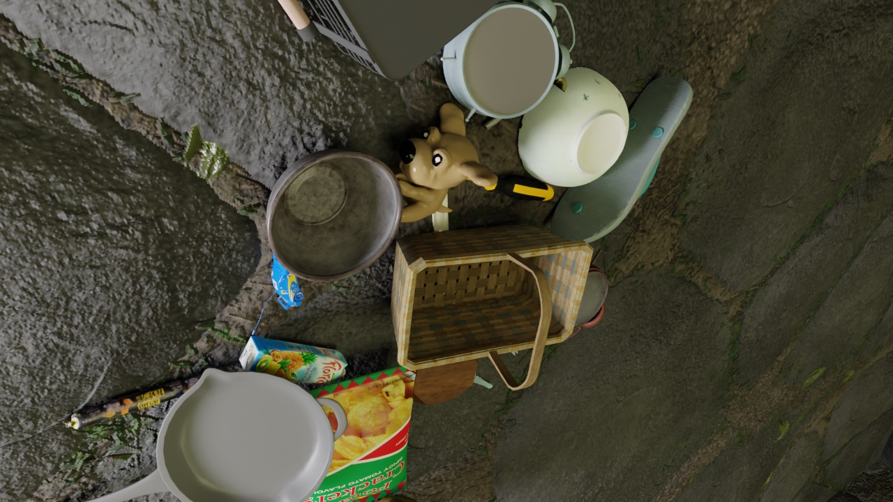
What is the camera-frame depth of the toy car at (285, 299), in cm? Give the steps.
Edge pixels: (274, 255), (251, 335)
Physical size across the view ~ 9.1 cm
Apparent size = sqrt((274 - 251)**2 + (335 - 255)**2) = 83 px
Focal length ~ 640 px
Distance from the camera = focal length * physical size / apparent size = 640 * 9.1 / 83 = 70.2 cm
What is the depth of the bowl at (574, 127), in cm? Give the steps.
Edge pixels: (529, 174), (617, 87)
Physical size across the view ~ 15.5 cm
Apparent size = sqrt((617 - 529)**2 + (174 - 87)**2) = 124 px
Distance from the camera = focal length * physical size / apparent size = 640 * 15.5 / 124 = 80.0 cm
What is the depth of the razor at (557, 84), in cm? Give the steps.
Edge pixels: (483, 124), (566, 82)
Physical size across the view ~ 11.1 cm
Apparent size = sqrt((566 - 483)**2 + (124 - 82)**2) = 93 px
Distance from the camera = focal length * physical size / apparent size = 640 * 11.1 / 93 = 76.4 cm
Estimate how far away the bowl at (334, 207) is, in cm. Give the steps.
Edge pixels: (266, 215), (401, 215)
Physical size across the view ~ 14.1 cm
Apparent size = 401 - 266 = 135 px
Distance from the camera = focal length * physical size / apparent size = 640 * 14.1 / 135 = 66.8 cm
